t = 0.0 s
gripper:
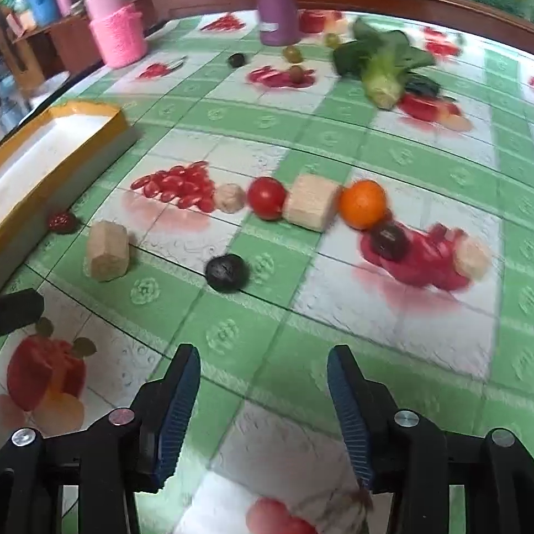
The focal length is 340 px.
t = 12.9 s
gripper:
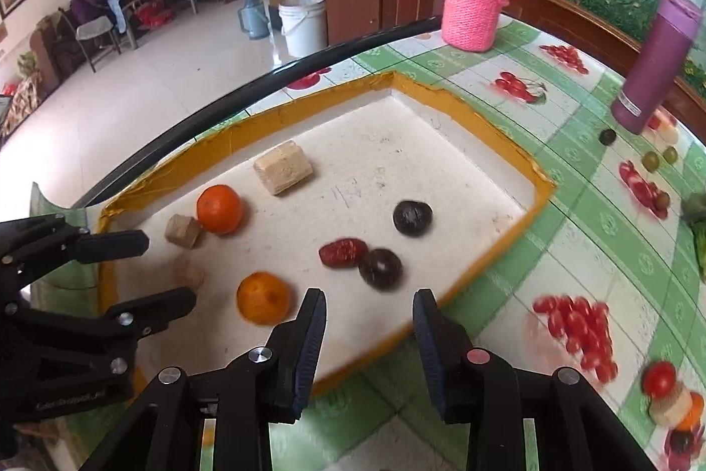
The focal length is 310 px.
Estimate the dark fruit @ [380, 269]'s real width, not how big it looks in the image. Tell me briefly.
I'd say 2.6 centimetres.

